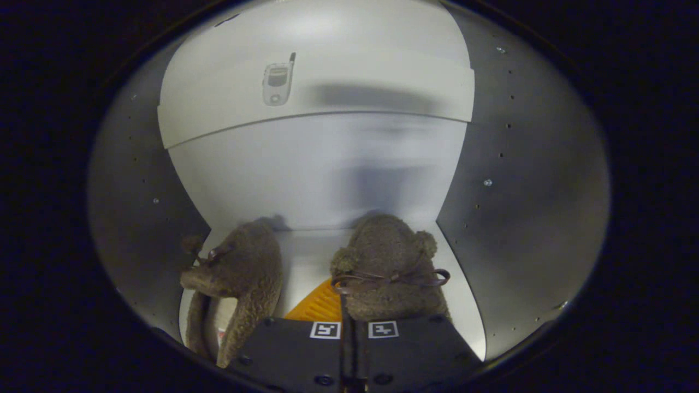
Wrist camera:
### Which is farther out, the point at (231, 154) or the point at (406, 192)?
point at (406, 192)

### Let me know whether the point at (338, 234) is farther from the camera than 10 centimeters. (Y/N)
Y

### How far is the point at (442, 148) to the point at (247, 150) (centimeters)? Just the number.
20.6

